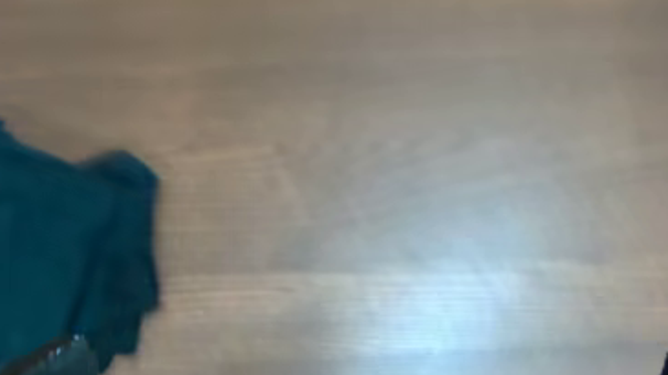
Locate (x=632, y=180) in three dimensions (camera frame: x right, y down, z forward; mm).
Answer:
(285, -7, 546)

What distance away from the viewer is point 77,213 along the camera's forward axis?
0.469 m

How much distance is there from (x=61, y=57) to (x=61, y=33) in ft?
0.094

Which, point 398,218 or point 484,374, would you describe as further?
point 398,218

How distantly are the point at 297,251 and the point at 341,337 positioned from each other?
83 mm

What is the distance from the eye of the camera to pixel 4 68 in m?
0.600

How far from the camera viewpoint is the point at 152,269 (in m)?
0.494

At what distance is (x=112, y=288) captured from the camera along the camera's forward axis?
0.481 metres

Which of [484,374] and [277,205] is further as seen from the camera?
[277,205]

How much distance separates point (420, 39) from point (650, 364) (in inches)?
14.60

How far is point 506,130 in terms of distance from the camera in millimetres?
566

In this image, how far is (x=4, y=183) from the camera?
18.60 inches

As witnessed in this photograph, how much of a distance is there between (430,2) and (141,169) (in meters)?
0.335

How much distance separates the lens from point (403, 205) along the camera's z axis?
0.544 meters

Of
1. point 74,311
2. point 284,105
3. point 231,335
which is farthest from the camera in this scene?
point 284,105

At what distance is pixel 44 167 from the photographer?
484 millimetres

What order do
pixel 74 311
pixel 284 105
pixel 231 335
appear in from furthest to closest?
pixel 284 105
pixel 231 335
pixel 74 311

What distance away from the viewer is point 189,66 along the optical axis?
596 millimetres

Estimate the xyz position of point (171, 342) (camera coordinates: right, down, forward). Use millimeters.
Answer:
(-133, 128, 510)

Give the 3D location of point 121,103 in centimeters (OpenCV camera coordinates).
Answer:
(-20.2, -8.2, 58.5)

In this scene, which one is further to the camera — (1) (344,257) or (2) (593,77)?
(2) (593,77)

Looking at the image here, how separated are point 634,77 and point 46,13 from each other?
60.5 cm

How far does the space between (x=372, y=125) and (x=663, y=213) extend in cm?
28.6
